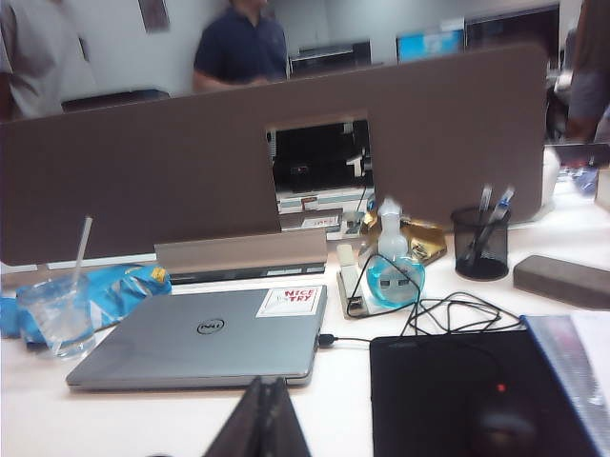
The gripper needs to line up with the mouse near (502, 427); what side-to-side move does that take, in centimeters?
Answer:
17.5 cm to the right
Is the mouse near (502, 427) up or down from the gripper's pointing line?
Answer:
down
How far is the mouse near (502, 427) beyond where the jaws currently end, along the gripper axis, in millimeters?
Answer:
176 mm
